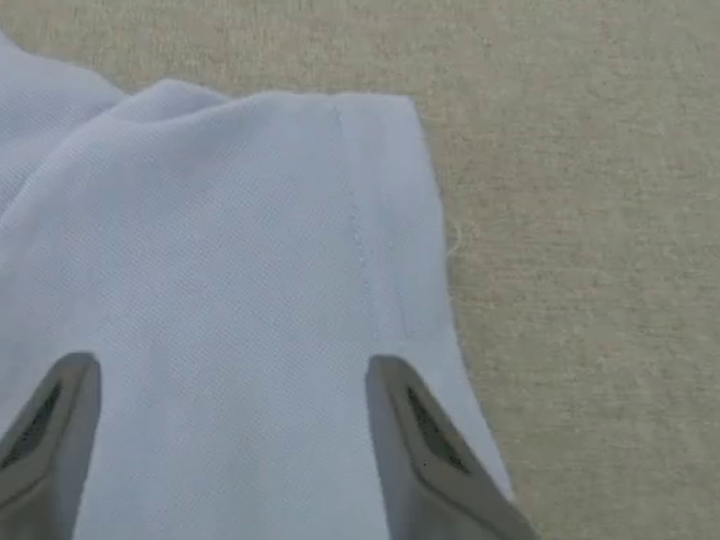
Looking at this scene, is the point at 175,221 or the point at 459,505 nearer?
the point at 459,505

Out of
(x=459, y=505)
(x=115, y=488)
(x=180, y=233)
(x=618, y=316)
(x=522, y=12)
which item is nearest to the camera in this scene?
(x=459, y=505)

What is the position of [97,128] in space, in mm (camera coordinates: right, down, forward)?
(-59, -32, 154)

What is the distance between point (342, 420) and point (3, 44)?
5.13 inches

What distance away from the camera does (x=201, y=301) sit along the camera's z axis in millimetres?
151

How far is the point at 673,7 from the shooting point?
10.52 inches

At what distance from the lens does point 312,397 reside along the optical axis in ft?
0.490

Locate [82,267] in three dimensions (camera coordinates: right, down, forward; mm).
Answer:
(-61, -1, 147)

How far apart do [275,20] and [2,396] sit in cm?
14.2

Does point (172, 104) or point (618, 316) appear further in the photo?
point (618, 316)

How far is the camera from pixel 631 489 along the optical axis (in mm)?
162

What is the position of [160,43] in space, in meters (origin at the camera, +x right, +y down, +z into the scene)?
(-0.058, -0.067, 0.205)

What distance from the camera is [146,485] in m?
0.134

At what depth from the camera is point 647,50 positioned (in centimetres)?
24.9

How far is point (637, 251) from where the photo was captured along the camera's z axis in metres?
0.198

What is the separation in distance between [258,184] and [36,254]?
0.052 metres

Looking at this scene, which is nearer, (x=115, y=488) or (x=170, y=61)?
(x=115, y=488)

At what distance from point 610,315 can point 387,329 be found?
0.060m

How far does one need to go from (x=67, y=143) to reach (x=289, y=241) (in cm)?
5.5

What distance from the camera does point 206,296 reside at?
15.1 centimetres

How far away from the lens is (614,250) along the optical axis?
0.644 feet

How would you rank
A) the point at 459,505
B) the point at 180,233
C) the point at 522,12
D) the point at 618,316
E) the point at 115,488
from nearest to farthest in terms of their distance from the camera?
the point at 459,505, the point at 115,488, the point at 180,233, the point at 618,316, the point at 522,12

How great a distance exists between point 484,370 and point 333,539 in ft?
0.177
